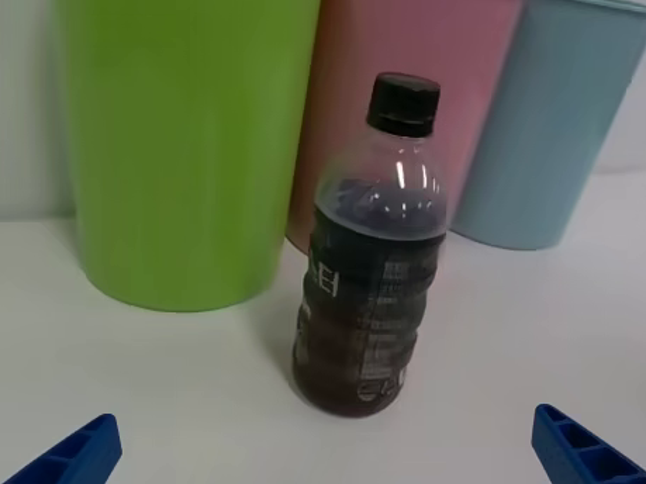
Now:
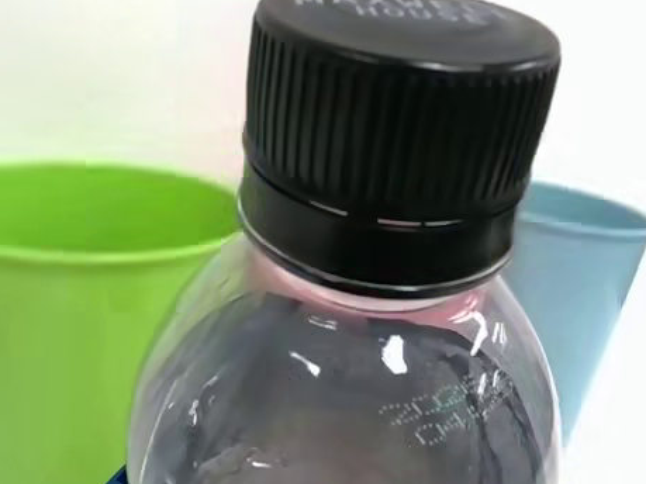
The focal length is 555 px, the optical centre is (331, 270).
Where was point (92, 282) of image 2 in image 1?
out of view
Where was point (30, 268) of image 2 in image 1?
out of view
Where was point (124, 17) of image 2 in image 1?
out of view
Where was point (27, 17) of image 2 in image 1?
out of view
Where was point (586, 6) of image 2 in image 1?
out of view
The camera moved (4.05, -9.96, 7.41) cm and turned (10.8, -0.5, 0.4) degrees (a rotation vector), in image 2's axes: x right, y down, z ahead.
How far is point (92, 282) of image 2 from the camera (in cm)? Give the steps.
In image 1: out of view, so can't triangulate
Depth by eye: about 21.5 cm
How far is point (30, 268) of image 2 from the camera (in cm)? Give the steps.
In image 1: out of view, so can't triangulate
Depth by eye: about 20.8 cm
